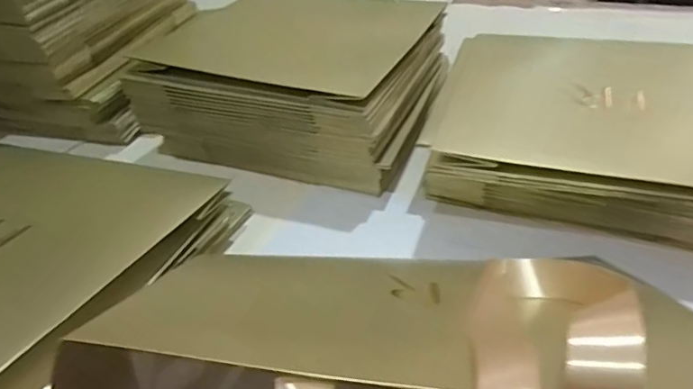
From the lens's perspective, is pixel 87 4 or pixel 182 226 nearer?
pixel 182 226

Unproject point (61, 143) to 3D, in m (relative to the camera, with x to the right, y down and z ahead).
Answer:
(-0.387, -0.069, 0.712)

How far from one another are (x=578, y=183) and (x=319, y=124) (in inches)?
10.01

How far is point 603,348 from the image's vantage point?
0.181 m

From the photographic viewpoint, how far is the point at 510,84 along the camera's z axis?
580 millimetres

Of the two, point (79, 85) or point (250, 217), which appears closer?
point (250, 217)

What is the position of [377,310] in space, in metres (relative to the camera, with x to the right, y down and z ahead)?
(0.023, 0.086, 0.381)

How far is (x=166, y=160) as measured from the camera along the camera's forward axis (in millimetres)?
674

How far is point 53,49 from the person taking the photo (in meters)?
0.615

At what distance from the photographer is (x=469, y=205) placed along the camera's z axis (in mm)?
549

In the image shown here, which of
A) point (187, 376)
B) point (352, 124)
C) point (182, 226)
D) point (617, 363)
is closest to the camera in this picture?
point (617, 363)

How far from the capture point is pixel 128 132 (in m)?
0.703

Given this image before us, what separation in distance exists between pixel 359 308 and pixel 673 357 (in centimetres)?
19.9

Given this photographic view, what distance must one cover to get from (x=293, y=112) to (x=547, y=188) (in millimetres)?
259

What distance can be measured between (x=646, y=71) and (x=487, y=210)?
0.746 feet

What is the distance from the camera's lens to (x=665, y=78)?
1.732 feet

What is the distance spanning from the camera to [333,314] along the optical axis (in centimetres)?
36.8

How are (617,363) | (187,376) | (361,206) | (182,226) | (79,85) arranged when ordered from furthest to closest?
(79,85)
(361,206)
(182,226)
(187,376)
(617,363)

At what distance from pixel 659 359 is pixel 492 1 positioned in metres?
1.003

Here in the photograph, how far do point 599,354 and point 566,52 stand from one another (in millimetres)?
507

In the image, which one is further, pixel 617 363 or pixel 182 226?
pixel 182 226

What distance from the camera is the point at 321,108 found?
0.519 m

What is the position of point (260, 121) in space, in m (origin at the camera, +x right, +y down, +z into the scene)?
(-0.094, -0.081, 0.567)
